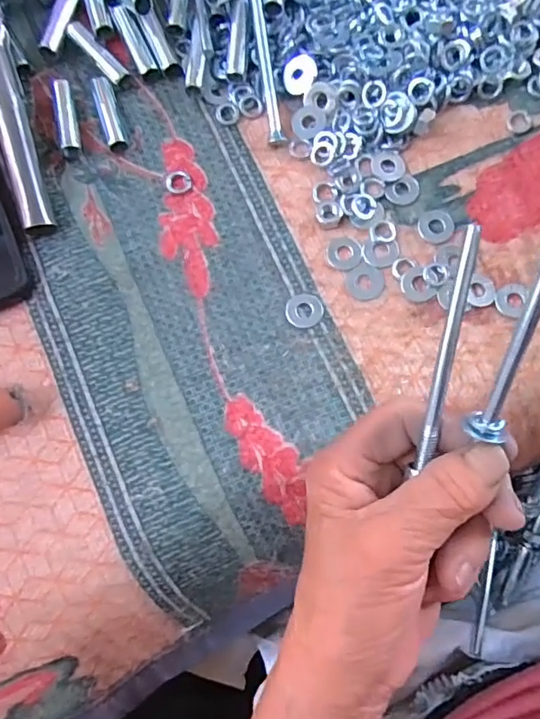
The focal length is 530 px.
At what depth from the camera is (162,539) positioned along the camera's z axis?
0.250 m

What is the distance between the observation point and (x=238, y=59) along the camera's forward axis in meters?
0.289

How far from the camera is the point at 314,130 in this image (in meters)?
0.289

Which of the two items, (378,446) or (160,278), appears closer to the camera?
(378,446)

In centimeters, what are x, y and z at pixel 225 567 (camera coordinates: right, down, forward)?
(-2.2, 10.5, 26.5)

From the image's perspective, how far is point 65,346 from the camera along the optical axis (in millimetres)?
269

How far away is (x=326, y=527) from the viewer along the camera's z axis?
0.682 feet

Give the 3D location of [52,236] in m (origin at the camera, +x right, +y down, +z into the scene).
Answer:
(-0.116, -0.066, 0.282)

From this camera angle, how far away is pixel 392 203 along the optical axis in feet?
0.927

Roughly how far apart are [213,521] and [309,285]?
12.8 cm

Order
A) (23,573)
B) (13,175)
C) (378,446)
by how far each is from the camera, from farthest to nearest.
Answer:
(13,175)
(23,573)
(378,446)

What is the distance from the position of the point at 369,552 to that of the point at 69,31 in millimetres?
314

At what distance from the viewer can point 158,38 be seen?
0.978 feet

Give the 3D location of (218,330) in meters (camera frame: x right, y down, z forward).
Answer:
(-0.027, -0.015, 0.271)

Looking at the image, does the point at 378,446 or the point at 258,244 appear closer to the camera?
the point at 378,446

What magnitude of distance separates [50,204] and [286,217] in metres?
0.126

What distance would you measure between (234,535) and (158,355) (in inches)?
3.83

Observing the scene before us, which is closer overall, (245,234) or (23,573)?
(23,573)

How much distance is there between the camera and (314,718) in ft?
0.653

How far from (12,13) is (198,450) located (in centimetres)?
26.7

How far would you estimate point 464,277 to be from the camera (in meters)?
0.195

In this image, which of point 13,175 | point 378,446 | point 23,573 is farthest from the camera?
point 13,175

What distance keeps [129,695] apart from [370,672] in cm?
15.9
